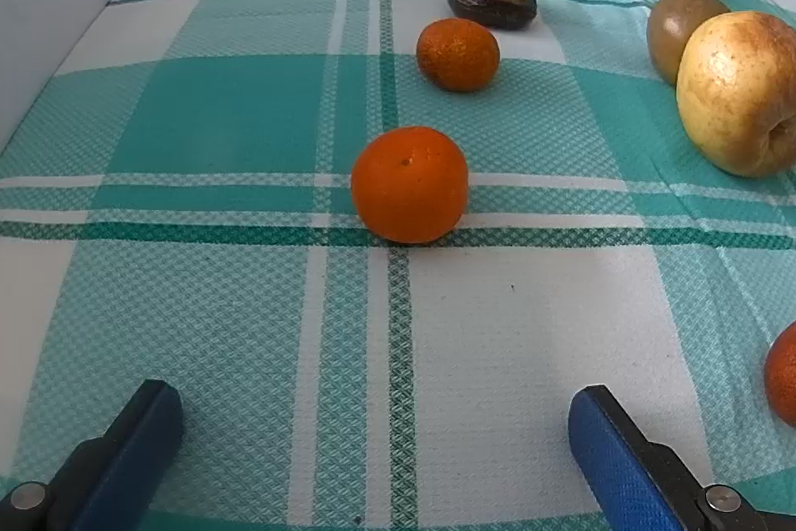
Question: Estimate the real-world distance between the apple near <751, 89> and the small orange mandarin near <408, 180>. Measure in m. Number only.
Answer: 0.122

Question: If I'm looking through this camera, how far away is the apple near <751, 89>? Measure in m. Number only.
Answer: 0.131

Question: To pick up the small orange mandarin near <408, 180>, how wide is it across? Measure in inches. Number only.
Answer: 1.2

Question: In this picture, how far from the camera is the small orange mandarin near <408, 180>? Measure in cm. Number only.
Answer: 13.2

